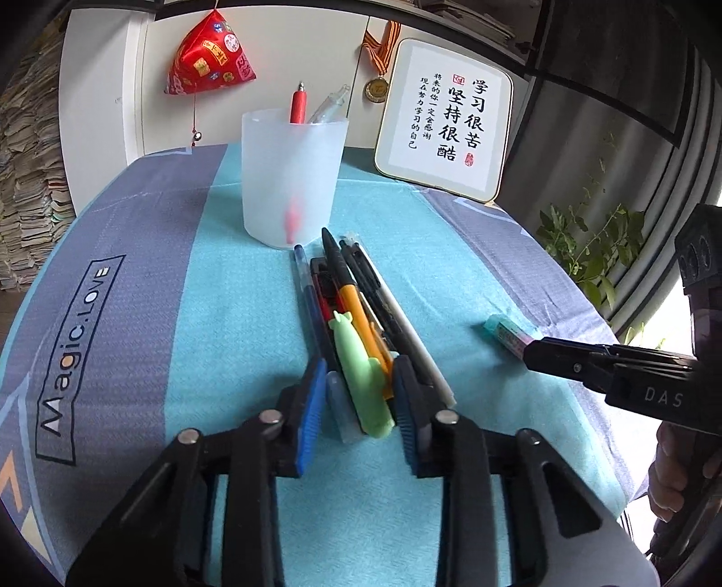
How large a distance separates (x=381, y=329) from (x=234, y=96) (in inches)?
24.80

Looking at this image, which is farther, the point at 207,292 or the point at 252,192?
the point at 252,192

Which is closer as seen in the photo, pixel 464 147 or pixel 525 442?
pixel 525 442

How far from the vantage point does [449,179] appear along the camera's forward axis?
0.359 metres

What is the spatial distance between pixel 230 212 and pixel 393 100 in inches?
10.74

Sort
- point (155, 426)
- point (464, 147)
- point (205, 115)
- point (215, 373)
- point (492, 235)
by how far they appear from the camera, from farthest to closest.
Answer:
point (205, 115)
point (464, 147)
point (492, 235)
point (215, 373)
point (155, 426)

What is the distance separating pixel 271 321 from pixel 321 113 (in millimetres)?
129

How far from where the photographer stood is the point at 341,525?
3.30 inches

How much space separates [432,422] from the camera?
2.98 inches

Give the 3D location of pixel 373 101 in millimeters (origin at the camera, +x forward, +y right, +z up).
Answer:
(544, 27, 459)

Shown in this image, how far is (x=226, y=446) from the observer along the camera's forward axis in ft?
0.213

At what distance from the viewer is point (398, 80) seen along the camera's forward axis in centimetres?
30.7

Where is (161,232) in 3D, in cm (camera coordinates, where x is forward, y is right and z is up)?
(18.8, -17.3, 5.3)

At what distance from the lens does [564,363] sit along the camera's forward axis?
0.122m

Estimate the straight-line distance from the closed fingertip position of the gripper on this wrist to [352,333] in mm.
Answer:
17

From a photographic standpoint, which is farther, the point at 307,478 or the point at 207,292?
the point at 207,292

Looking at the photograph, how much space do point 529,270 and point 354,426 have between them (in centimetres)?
25.5

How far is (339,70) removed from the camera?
48.0cm

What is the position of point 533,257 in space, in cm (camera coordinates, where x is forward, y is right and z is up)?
(29.1, 20.8, 4.6)

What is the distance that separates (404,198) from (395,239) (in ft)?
0.313

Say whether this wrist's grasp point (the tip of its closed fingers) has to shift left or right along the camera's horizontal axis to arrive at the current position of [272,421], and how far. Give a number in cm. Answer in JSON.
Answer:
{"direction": "left", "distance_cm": 2.7}

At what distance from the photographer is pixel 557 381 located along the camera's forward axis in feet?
0.525

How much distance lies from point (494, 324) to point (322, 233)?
14.3cm

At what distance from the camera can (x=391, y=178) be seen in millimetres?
361

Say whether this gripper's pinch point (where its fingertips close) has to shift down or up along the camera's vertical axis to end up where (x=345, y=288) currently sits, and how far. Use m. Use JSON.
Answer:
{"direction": "up", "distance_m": 0.038}

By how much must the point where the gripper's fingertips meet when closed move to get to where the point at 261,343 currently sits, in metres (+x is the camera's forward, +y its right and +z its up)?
(0.010, -0.054, 0.008)

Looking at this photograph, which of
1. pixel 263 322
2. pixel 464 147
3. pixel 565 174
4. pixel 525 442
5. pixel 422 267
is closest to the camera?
pixel 525 442
